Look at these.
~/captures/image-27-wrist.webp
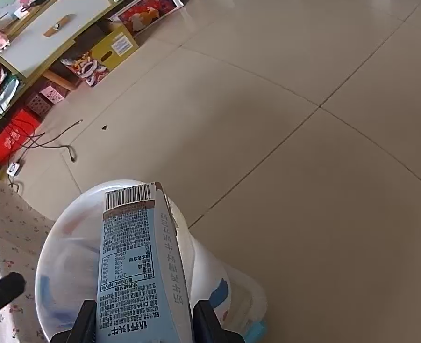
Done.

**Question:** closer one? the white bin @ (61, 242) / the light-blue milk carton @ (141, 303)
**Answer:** the light-blue milk carton

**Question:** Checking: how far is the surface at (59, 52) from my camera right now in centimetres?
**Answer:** around 98.1 cm

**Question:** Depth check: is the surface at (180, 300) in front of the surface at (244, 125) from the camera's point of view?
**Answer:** yes

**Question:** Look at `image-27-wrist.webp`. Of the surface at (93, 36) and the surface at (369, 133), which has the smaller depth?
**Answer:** the surface at (369, 133)

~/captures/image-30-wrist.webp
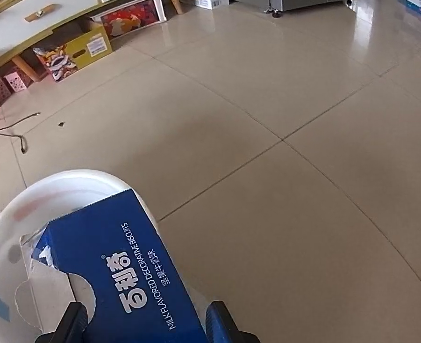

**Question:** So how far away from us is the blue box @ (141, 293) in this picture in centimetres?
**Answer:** around 10.2 cm

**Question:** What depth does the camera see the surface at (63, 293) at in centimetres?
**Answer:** around 10.9 cm

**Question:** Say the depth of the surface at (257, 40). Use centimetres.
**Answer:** around 104.0 cm

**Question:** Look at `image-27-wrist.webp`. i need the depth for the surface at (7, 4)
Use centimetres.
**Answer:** around 87.6 cm

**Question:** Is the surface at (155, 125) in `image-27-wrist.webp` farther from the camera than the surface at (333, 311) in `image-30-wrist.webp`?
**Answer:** yes

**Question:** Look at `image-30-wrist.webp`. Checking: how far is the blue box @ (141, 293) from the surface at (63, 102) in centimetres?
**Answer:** around 96.2 cm

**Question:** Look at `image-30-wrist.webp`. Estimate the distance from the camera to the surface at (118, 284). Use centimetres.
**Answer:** around 10.3 cm

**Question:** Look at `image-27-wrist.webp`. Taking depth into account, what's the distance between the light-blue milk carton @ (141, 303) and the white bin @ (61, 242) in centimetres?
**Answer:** around 23.8 cm

